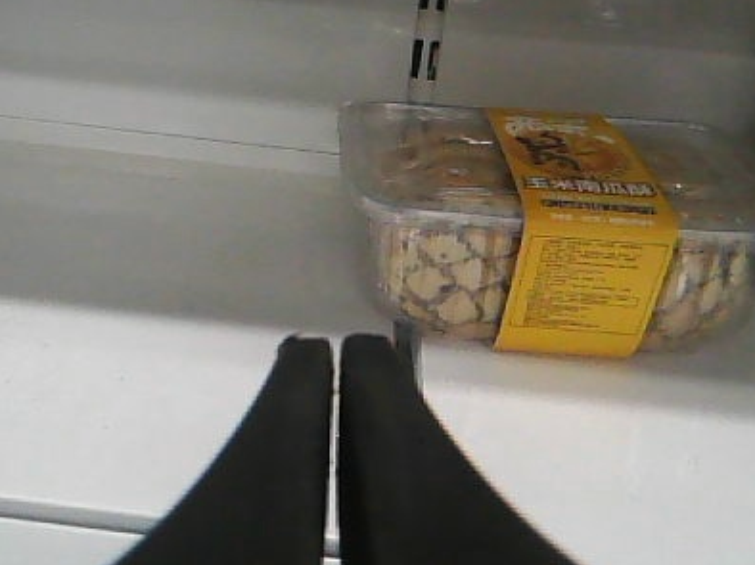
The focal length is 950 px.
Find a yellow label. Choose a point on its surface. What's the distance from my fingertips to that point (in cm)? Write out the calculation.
Where the fingertips would meet: at (333, 407), depth ~ 12.0 cm
Yellow label: at (566, 228), depth ~ 44.9 cm
Ahead = object depth - fingertip depth = 44.9 - 12.0 = 32.9 cm
Right of the fingertips ~ 11.0 cm
Down from the fingertips ~ -0.2 cm
Total distance = sqrt(ahead**2 + right**2 + down**2) = sqrt(32.9**2 + 11.0**2 + (-0.2)**2) = 34.7 cm
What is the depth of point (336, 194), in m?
0.662
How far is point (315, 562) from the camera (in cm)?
7.3
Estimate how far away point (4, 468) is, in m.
0.398
